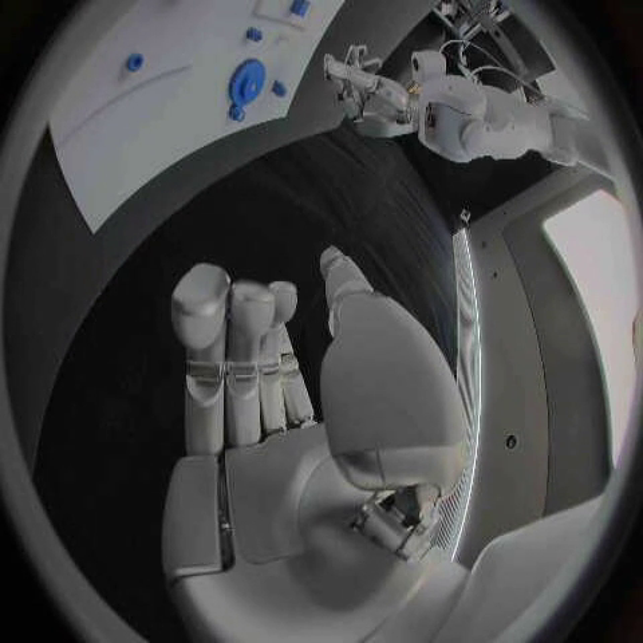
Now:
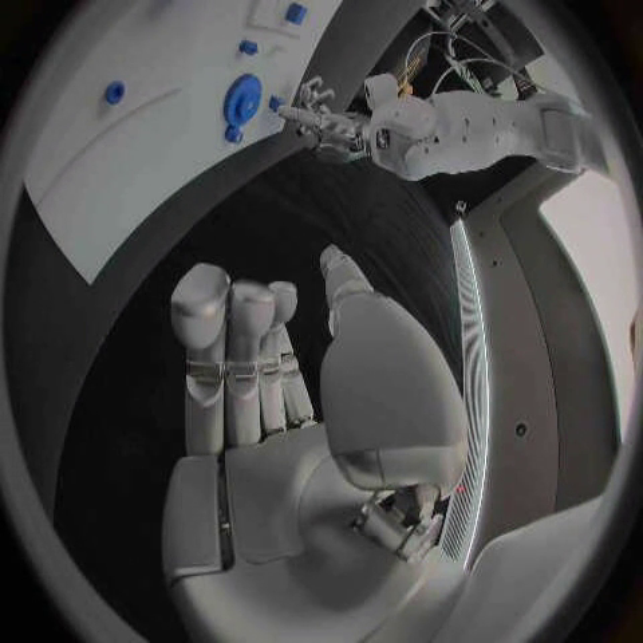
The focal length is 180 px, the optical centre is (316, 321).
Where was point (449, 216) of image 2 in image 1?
[452, 224]
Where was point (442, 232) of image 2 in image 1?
[445, 239]
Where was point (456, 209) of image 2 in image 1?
[460, 218]
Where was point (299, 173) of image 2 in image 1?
[304, 165]
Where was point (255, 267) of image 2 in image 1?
[253, 250]
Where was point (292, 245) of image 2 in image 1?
[292, 234]
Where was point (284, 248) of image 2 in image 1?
[284, 236]
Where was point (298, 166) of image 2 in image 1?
[303, 159]
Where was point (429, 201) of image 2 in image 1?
[433, 207]
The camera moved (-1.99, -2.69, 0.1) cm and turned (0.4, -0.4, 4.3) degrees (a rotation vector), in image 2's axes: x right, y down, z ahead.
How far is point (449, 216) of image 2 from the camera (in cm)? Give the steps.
Match in image 1: (452, 224)
Lens distortion: too large to triangulate
Depth ≈ 219.7 cm
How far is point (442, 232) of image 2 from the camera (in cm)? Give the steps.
Match in image 1: (445, 239)
Lens distortion: too large to triangulate
Depth ≈ 185.2 cm
